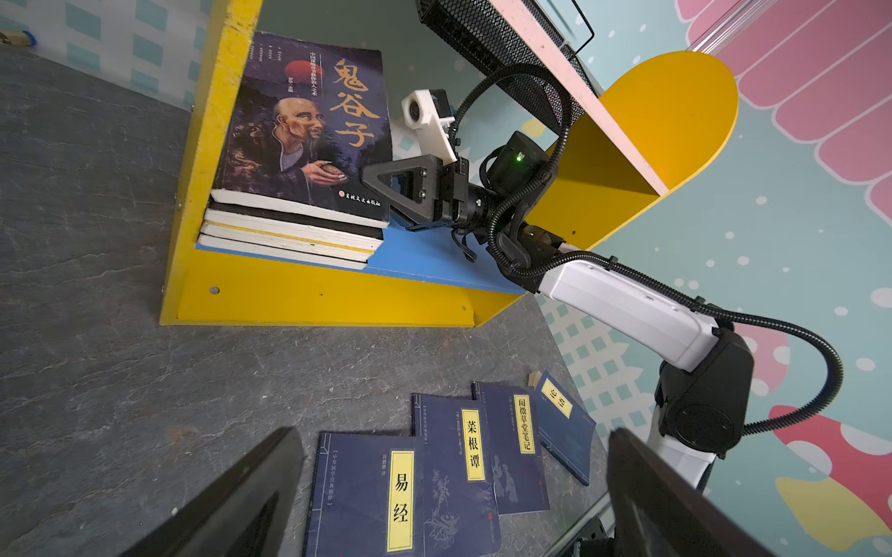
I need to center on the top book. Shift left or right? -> Left, I think.
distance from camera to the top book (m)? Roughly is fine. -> Around 0.30 metres.
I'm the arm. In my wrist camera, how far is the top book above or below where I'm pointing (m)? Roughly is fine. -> A correction of 0.07 metres up.
